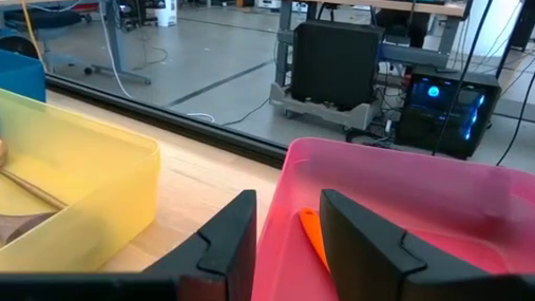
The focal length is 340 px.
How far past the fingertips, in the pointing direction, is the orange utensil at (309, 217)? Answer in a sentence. Looking down the gripper's axis, the fingertips are behind the orange utensil at (309, 217) by 0.144 metres.
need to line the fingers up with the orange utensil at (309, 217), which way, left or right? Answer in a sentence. To center on the orange utensil at (309, 217), the arm must translate right.
